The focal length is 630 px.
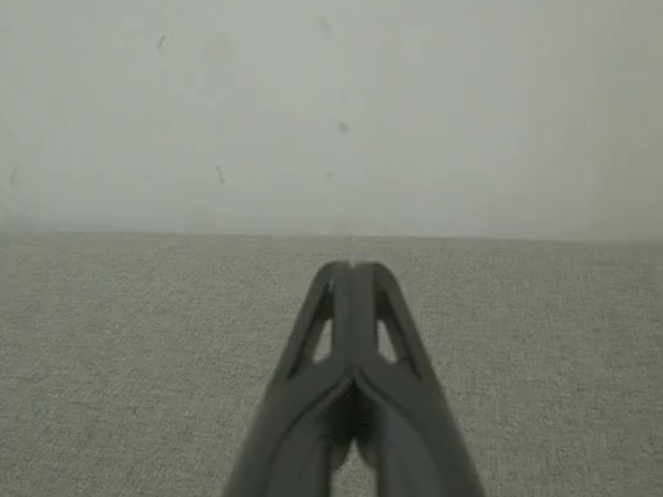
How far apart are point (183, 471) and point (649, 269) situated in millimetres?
296

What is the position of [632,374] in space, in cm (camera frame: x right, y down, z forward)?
(14.5, 6.1, 30.5)

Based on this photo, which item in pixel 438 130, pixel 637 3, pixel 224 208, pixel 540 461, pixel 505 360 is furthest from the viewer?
pixel 224 208

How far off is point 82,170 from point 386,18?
1.112 feet

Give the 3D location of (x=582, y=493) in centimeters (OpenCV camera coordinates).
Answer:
(9.7, 9.5, 25.0)

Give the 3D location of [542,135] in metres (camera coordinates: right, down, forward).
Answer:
(0.174, -0.093, 0.513)

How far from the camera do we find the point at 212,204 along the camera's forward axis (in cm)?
62.0

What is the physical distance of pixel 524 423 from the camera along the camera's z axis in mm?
282

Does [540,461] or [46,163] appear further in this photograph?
[46,163]

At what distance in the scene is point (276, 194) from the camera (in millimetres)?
598

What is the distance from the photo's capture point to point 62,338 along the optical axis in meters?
0.37

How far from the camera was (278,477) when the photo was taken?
6.8 cm

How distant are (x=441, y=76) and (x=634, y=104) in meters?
0.15

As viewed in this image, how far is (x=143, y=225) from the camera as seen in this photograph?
2.135 feet

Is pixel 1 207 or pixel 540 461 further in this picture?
pixel 1 207

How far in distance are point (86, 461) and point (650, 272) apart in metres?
0.33

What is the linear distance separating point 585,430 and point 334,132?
0.34 m

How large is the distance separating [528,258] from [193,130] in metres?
0.33

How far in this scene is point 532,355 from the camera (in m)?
0.32

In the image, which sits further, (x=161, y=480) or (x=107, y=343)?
(x=107, y=343)

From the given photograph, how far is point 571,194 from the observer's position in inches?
21.10

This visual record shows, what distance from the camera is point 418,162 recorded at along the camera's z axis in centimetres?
54.9

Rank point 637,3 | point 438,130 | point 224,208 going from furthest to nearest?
point 224,208
point 438,130
point 637,3
